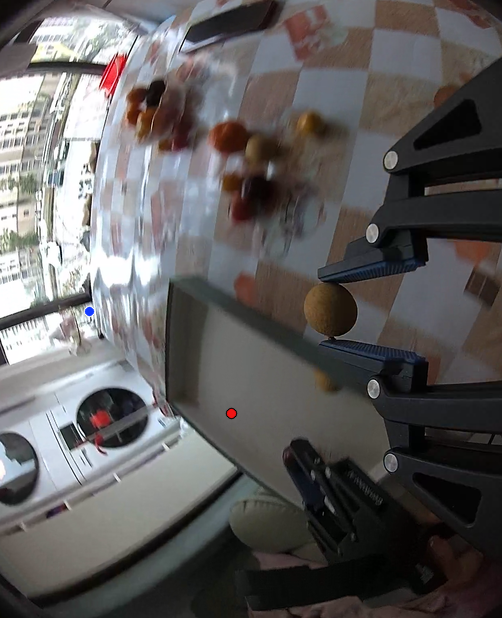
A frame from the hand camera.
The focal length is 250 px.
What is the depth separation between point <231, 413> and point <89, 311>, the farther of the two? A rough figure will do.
The gap is 132 centimetres.
